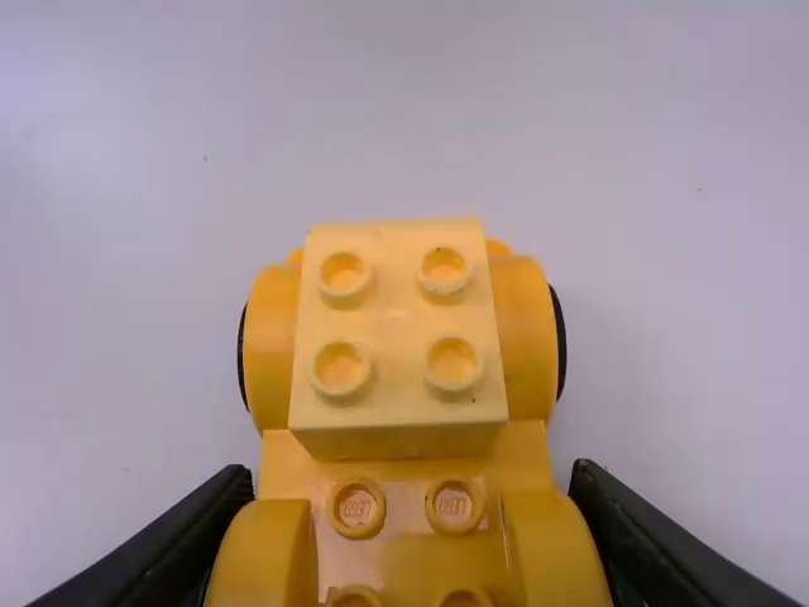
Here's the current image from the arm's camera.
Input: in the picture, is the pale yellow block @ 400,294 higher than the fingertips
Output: yes
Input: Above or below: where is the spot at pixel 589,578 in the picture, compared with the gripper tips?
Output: below
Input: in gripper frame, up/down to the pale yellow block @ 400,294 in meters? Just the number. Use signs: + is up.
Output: 0.041
